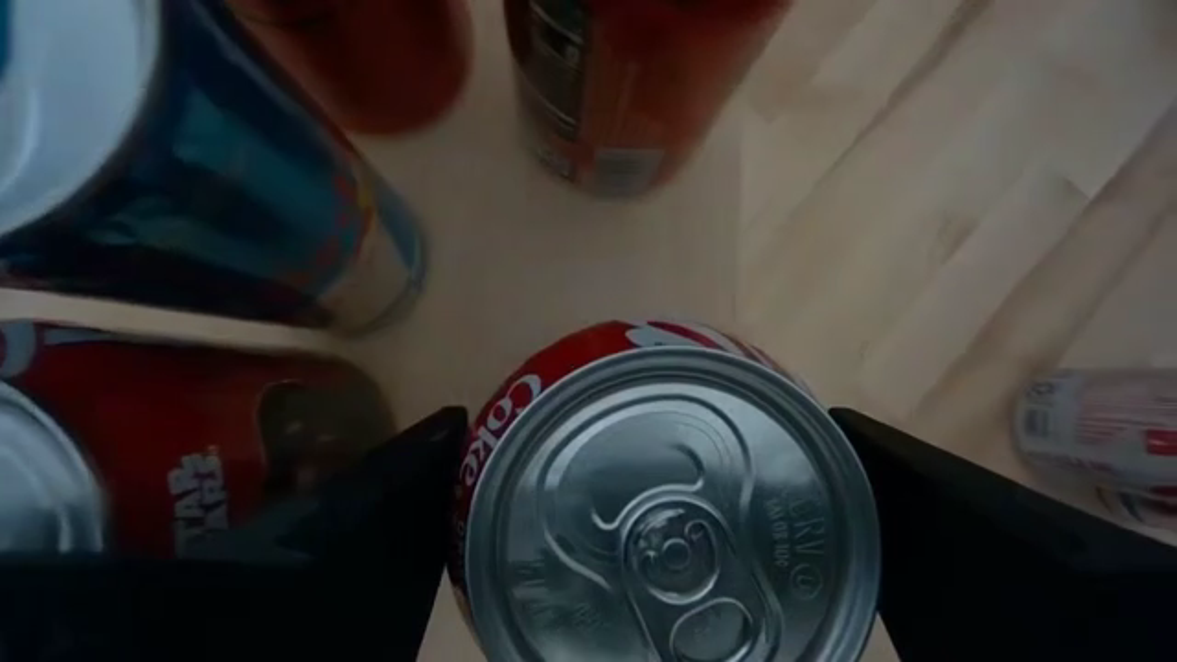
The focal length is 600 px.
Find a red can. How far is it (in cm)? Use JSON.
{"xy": [666, 497], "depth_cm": 7.4}
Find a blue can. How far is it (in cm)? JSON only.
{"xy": [203, 175], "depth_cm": 8.5}
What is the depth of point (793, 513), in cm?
7.6
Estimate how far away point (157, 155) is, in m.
0.075
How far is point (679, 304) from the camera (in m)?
0.199
